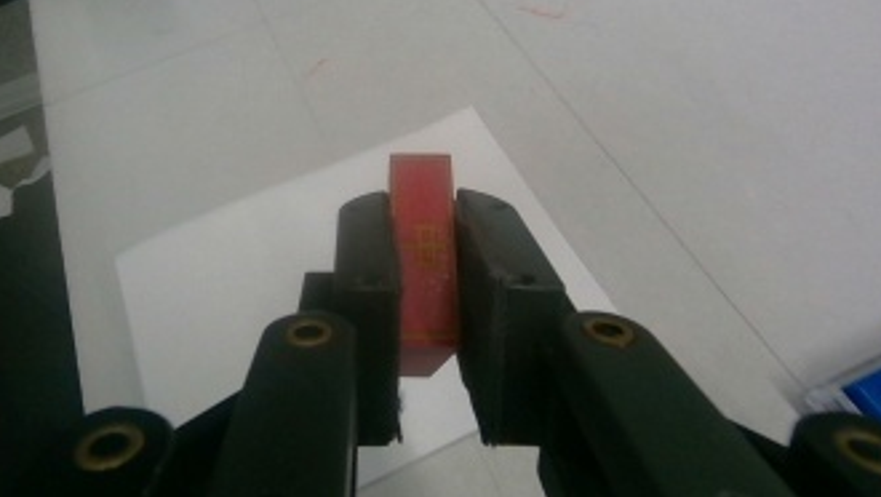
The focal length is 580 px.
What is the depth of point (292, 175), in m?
0.224
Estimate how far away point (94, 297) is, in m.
0.205
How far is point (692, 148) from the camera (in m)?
0.210
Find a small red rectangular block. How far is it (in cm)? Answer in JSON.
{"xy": [423, 260], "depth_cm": 9.5}
